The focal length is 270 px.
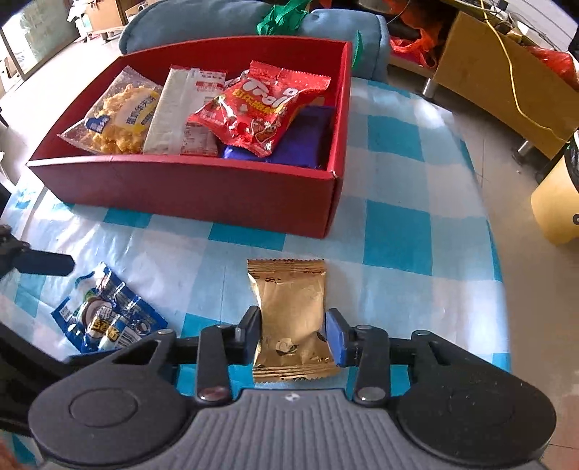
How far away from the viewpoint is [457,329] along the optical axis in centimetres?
16.6

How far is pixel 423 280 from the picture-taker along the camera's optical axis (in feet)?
0.596

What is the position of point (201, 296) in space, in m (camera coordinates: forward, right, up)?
(0.177, -0.062, -0.031)

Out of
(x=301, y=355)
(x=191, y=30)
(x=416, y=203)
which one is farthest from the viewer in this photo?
(x=191, y=30)

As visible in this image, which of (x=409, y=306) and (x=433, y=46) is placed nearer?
(x=409, y=306)

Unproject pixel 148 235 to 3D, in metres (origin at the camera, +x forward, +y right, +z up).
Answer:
(0.196, -0.116, 0.013)

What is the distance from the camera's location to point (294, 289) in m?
0.148

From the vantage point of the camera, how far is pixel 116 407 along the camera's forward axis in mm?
43

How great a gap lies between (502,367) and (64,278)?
14.71 inches

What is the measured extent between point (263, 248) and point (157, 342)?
0.120 m

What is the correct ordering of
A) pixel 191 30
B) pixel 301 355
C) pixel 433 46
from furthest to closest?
pixel 433 46
pixel 191 30
pixel 301 355

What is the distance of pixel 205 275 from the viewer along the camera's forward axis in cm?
18.3

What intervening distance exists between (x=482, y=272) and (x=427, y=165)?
0.363 ft

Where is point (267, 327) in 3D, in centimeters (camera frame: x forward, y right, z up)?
(13.9, -1.3, -4.1)

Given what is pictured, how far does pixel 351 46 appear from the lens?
195 mm

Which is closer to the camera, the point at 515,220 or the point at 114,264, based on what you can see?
the point at 114,264

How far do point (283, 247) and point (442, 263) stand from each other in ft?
0.403

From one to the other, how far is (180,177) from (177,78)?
14.0cm

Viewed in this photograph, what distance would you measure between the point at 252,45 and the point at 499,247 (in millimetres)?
659

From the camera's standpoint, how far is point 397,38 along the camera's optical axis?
0.542 metres

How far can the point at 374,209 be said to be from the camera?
0.669 ft

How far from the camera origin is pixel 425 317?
17.1cm

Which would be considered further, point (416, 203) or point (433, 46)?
point (433, 46)
